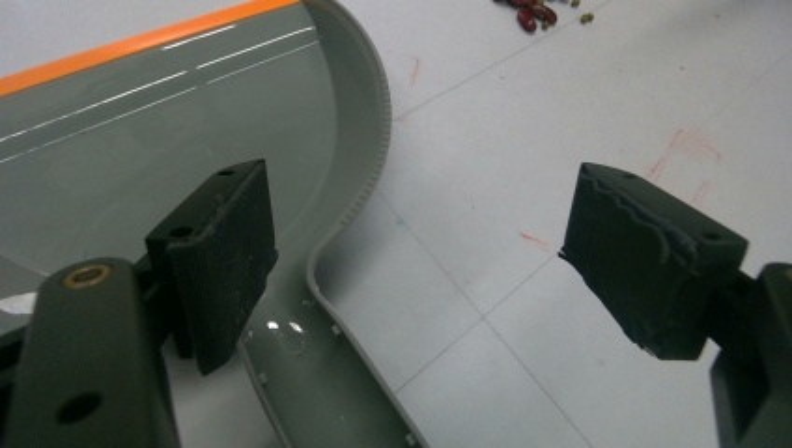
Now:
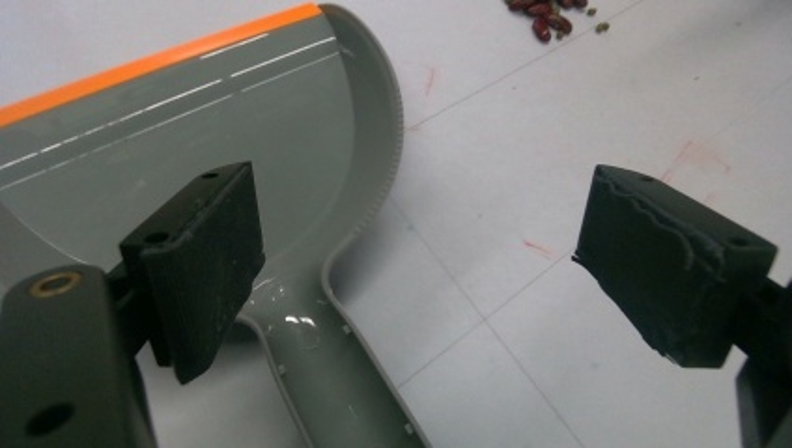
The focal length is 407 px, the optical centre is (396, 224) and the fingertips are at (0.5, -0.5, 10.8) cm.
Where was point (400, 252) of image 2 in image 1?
[390, 248]
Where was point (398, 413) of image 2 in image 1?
[397, 422]
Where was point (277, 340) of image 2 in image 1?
[257, 347]
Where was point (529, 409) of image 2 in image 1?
[536, 412]
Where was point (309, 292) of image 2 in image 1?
[293, 293]
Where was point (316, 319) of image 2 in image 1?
[301, 322]
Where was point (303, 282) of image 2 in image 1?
[286, 283]
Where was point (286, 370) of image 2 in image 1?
[268, 379]
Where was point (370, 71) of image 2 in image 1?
[352, 62]
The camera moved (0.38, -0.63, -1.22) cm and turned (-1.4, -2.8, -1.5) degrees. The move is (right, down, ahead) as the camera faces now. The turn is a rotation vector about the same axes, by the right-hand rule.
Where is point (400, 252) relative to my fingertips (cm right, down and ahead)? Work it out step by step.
Match in image 1: (390, 248)
Lens distortion: small
With the camera's turn undone = (390, 248) rotated by (1.4, 2.8, 1.5) degrees = (409, 238)
Parallax in y = 238 - 252 = -14 px
Pixels from centre = 238 - 224 = 14 px
Depth = (focal length * move down - pixels from centre * move ahead) / parallax = (407 * (-0.63) - 14 * (-1.22)) / (-14) = (-256.41 - (-17.08)) / (-14) = -239.33 / (-14) = 17.1 cm
Right of the camera = (x - centre x) * depth / focal length = (400 - 396) * 17.1 / 407 = 0.2 cm
Down from the camera = (y - centre y) * depth / focal length = (252 - 224) * 17.1 / 407 = 1.2 cm
From the fingertips = (right, down, depth) - fingertips = (0.2, 1.2, 17.1) - (0.5, -0.5, 10.8) = (-0.3, 1.7, 6.3) cm
If I closed now, would that point be between the fingertips? no
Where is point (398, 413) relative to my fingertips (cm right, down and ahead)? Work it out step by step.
Match in image 1: (397, 422)
Lens distortion: small
With the camera's turn undone = (397, 422) rotated by (1.4, 2.8, 1.5) degrees = (412, 410)
Parallax in x = 412 - 398 = 14 px
Pixels from centre = 412 - 396 = 16 px
Depth = (focal length * move right - pixels from centre * move ahead) / parallax = (407 * 0.38 - 16 * (-1.22)) / 14 = (154.66 - (-19.52)) / 14 = 174.18 / 14 = 12.4 cm
Right of the camera = (x - centre x) * depth / focal length = (398 - 396) * 12.4 / 407 = 0.1 cm
Down from the camera = (y - centre y) * depth / focal length = (413 - 224) * 12.4 / 407 = 5.8 cm
From the fingertips = (right, down, depth) - fingertips = (0.1, 5.8, 12.4) - (0.5, -0.5, 10.8) = (-0.4, 6.3, 1.6) cm
If I closed now, would that point be between the fingertips? no
